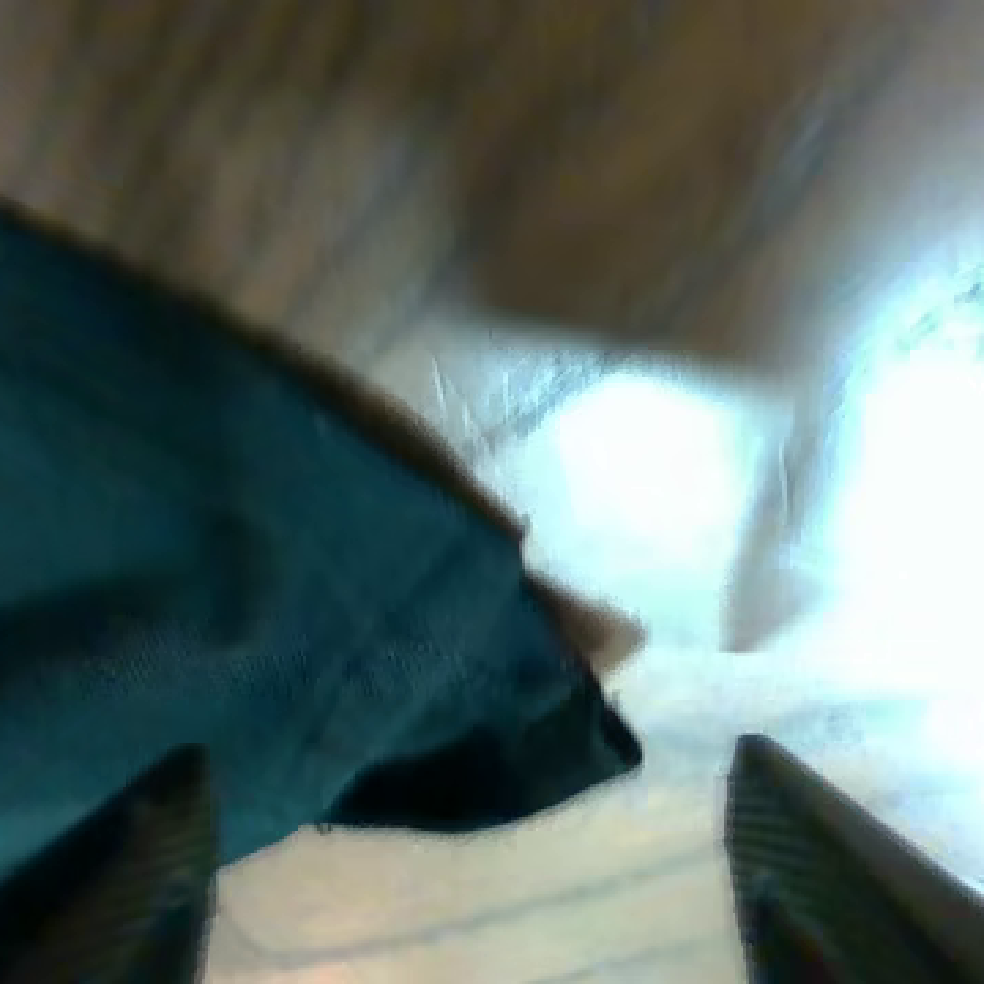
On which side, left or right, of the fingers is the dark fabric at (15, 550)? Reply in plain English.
Compared with the jaws, the dark fabric at (15, 550) is off to the left.
